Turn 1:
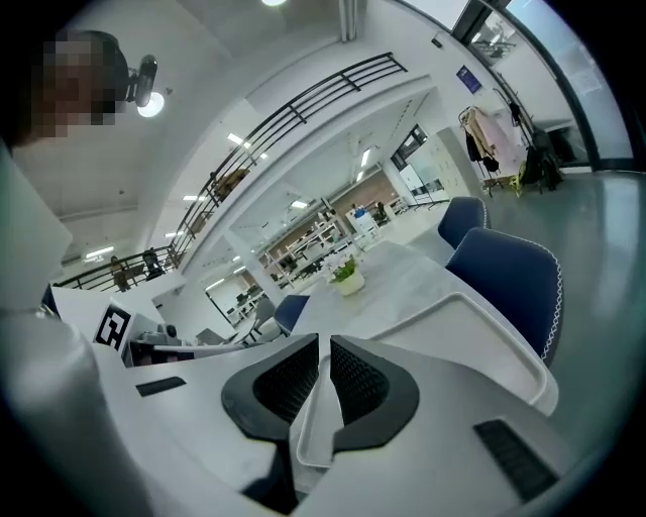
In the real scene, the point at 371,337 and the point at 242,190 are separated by 10.6 feet, point to point.
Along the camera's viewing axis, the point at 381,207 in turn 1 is 17.8 feet out.
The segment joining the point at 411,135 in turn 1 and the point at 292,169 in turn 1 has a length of 14.0 feet.
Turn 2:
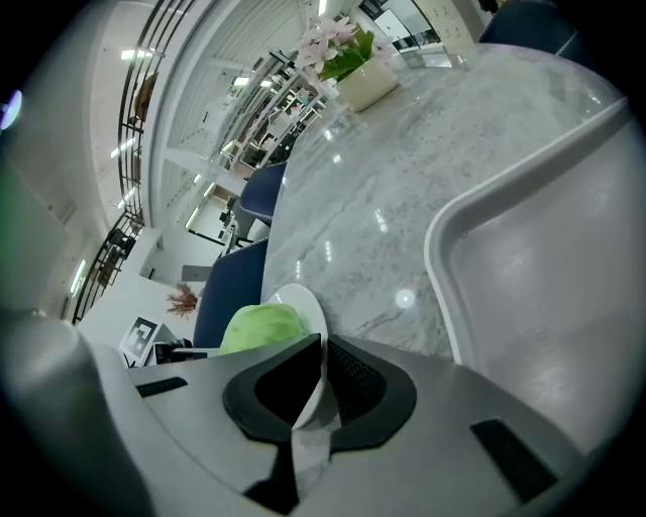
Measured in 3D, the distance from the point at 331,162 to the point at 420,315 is 0.9 feet.
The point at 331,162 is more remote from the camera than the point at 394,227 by 0.4 feet.
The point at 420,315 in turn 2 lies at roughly 0.3 feet from the camera.
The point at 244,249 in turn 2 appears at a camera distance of 1.4 feet.
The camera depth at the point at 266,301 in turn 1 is 6.4 feet.
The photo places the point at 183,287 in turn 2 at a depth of 2.5 feet.
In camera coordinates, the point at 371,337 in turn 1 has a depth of 1.1 feet.
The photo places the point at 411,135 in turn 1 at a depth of 12.1 feet.
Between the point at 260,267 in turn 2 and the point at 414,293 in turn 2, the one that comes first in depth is the point at 414,293 in turn 2.
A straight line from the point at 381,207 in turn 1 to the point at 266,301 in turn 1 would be 17.3 feet long.
